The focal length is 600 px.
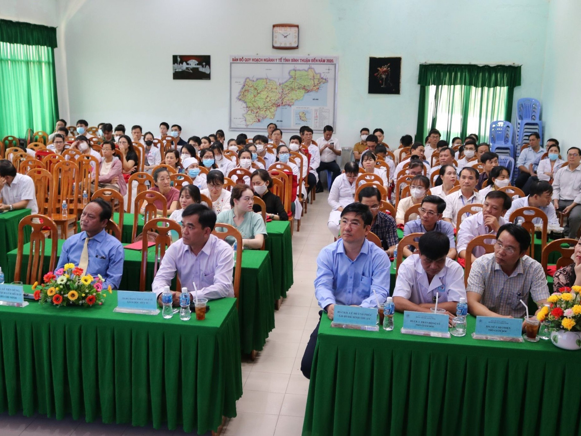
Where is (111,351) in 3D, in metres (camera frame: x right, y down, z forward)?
(-0.81, 0.60, 2.68)

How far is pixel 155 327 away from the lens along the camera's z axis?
2.63 m

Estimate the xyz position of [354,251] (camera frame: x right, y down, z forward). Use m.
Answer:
(0.33, 0.17, 3.07)

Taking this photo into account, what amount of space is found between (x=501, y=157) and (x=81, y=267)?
24.9ft

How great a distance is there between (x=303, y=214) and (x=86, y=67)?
243 inches

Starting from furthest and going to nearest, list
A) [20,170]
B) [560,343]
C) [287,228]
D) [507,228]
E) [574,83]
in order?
[574,83]
[20,170]
[287,228]
[507,228]
[560,343]

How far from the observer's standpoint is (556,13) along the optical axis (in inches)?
380

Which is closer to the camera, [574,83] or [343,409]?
[343,409]

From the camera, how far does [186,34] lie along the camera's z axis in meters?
11.3

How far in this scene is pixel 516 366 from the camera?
2.47 meters

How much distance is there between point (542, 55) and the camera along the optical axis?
10.4 metres

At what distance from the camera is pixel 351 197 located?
6.43m

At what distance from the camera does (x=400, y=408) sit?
255cm

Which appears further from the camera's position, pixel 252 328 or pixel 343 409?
pixel 252 328

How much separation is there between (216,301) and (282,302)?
1.87 meters

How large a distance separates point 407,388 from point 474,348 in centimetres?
33

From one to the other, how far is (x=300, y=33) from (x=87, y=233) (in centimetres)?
849

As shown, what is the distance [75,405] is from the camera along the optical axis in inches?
109

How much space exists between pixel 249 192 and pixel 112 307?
59.1 inches

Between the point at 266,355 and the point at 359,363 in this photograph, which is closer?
the point at 359,363

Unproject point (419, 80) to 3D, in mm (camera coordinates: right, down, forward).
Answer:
(2307, -2465, 10732)

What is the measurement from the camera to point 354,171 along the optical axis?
6241 mm

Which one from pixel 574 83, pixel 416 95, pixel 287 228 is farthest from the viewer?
pixel 416 95
